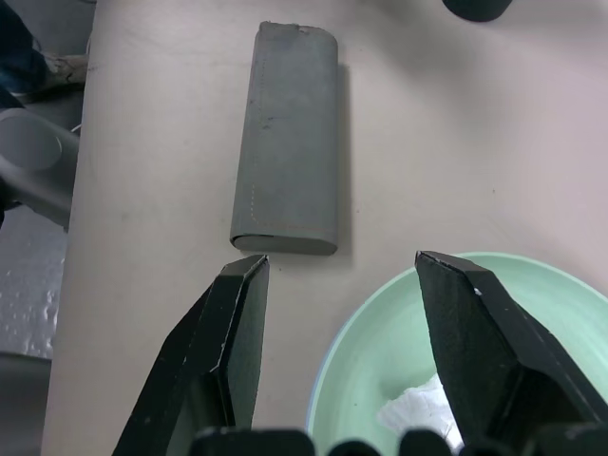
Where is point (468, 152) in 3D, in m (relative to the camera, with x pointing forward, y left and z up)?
(0.254, -0.115, 0.052)

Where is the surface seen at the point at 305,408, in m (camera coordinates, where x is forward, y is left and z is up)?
(0.185, -0.003, -0.089)

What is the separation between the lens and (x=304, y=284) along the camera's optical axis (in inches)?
8.29

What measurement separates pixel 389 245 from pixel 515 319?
0.155 metres

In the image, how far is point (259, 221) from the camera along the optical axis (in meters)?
0.195

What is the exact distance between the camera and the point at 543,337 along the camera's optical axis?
65 millimetres

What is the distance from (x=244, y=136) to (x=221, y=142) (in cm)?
3.0

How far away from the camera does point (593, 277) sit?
0.759ft

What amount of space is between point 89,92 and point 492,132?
271mm

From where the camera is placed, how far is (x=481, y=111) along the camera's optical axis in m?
0.267

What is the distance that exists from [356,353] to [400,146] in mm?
135

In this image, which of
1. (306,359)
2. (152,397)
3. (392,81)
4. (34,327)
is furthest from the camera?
(34,327)

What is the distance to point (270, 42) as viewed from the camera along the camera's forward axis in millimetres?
236

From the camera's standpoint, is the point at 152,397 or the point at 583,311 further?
the point at 583,311

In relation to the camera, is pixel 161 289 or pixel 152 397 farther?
pixel 161 289

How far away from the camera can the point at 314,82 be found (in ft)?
0.757

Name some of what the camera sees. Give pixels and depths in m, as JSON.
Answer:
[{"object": "white tissue", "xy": [415, 409], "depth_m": 0.181}]

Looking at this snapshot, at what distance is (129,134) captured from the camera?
0.230 m
